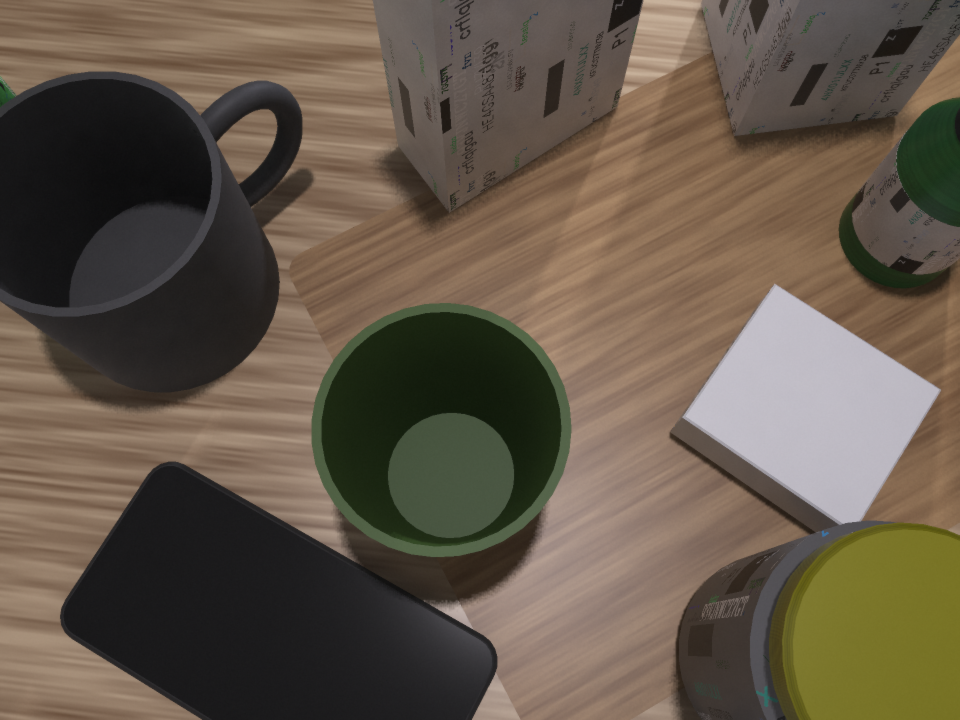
### What's the 3D distance point x=394, y=530 to the mug at x=130, y=216? Measure in cm. Return JSON.
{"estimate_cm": 19.1}

### Which of the phone at x=264, y=617 or the mug at x=130, y=216 is the shorter distance from the camera? Return JSON.
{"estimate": "phone"}

### What's the depth of point x=924, y=598 in this frame? Measure in cm. Return JSON.
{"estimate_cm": 22.5}

